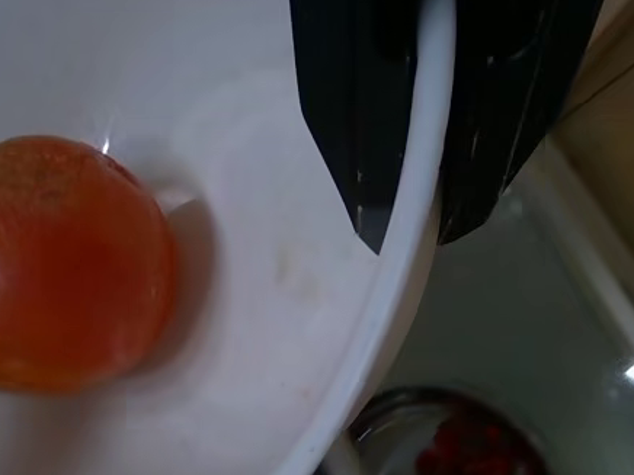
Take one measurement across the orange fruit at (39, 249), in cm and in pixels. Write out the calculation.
Actual size ≈ 5.9 cm
Opposite edges: (26, 392), (50, 137)
Size in pixels = √((50 − 26)² + (392 − 137)²) = 256 px
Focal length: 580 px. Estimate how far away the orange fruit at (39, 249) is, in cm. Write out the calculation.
Depth = focal length × actual size / size in pixels = 580 × 5.9 / 256 = 13.4 cm
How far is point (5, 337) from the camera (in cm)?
12.3
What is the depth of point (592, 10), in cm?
6.2
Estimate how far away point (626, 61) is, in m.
0.657
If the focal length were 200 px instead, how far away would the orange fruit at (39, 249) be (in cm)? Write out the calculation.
Depth = focal length × actual size / size in pixels = 200 × 5.9 / 256 = 4.6 cm
